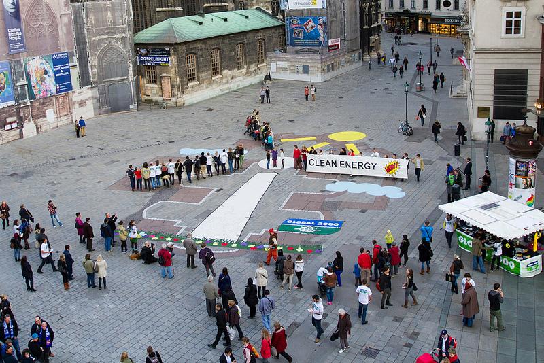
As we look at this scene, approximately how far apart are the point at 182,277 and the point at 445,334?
10.4 metres

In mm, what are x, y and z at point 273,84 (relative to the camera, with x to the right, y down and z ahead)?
(95, -9050, 63188)

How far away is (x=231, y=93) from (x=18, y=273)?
36.8 meters

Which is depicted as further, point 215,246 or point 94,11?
point 94,11

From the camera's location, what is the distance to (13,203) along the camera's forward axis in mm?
33406

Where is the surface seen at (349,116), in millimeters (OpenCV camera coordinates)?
(5572, -4688, 48844)

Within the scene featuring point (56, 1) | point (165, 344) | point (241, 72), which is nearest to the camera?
point (165, 344)

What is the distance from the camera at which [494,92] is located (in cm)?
3894

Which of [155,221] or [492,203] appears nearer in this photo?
[492,203]

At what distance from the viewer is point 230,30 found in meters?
60.5

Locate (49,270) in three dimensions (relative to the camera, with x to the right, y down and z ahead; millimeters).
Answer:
(-8455, 3369, 25688)

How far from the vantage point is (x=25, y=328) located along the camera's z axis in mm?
21516

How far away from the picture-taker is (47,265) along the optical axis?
26172 mm

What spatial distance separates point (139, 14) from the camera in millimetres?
60531

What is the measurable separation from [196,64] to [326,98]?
1126 cm

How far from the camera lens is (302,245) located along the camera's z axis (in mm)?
26641

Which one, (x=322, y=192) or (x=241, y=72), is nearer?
(x=322, y=192)

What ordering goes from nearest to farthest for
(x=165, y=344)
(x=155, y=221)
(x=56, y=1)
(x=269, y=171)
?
(x=165, y=344) → (x=155, y=221) → (x=269, y=171) → (x=56, y=1)

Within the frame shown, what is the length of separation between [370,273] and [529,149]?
8.74m

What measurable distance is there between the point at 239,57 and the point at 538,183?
36222mm

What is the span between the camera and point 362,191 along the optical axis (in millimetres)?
32625

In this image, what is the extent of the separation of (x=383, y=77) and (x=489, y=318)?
154ft

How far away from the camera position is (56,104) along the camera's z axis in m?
47.6
